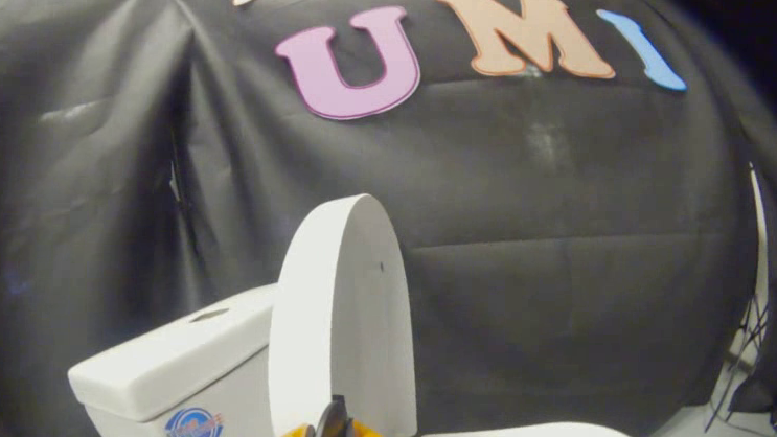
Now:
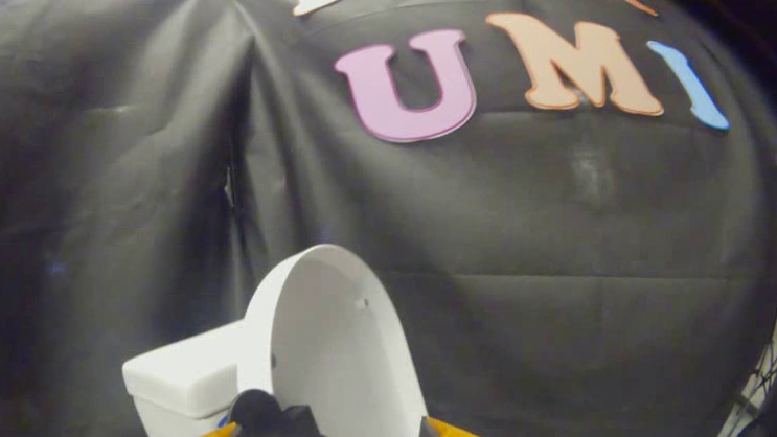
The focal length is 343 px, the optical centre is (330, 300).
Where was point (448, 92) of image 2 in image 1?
[391, 66]
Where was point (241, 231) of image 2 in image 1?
[189, 224]
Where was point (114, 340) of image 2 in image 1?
[64, 348]
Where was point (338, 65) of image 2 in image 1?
[278, 50]
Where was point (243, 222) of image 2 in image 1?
[191, 214]
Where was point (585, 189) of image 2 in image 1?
[539, 153]
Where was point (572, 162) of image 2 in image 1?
[523, 127]
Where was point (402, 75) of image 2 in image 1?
[343, 54]
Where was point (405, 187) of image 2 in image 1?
[353, 165]
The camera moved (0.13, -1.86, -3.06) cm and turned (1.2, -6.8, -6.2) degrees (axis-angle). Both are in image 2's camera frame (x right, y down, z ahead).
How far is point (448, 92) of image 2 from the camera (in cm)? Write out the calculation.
Same point in image 1: (391, 66)
Lens distortion: too large to triangulate
Estimated depth ≈ 57.4 cm
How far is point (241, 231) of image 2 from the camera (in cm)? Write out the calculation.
Same point in image 1: (189, 224)
Lens distortion: too large to triangulate
Estimated depth ≈ 72.6 cm
